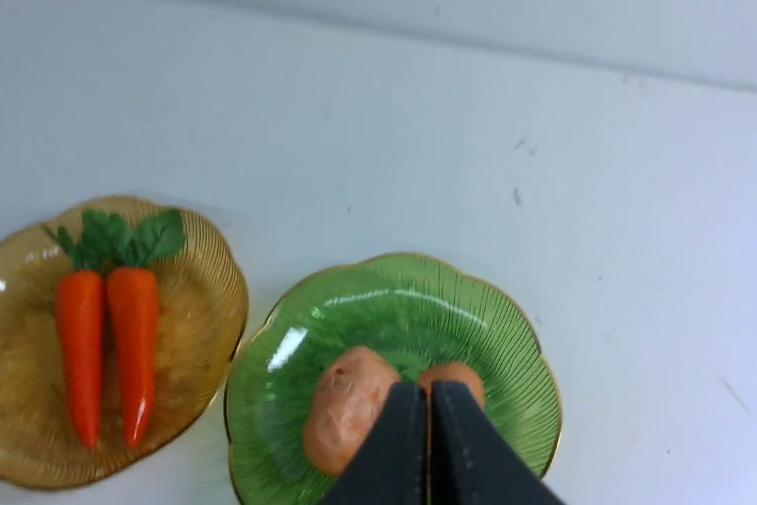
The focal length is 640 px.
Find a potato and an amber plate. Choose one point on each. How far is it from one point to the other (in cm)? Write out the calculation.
Potato: at (358, 379), depth ≈ 43.2 cm
Amber plate: at (8, 439), depth ≈ 45.4 cm
Difference in the image plane ≈ 25.4 cm
Depth difference = 45.4 − 43.2 = 2.2 cm
Straight-line distance = √(difference in the image plane² + depth difference²) = √(25.4² + 2.2²) = 25.5 cm
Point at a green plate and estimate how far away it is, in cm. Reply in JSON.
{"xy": [396, 303], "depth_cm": 52.4}
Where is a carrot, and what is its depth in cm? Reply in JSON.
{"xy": [80, 288], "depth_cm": 49.4}
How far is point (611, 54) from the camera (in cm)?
69.8
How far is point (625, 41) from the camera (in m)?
0.69
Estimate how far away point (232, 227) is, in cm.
57.6
